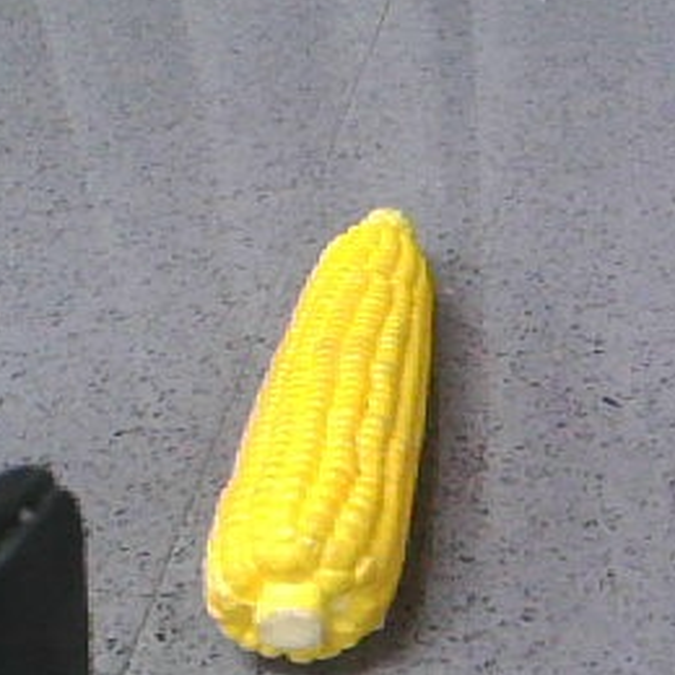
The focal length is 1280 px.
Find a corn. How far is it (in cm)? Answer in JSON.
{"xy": [307, 541], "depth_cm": 30.5}
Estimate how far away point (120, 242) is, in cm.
49.2
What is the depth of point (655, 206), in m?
0.501
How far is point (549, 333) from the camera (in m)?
0.437
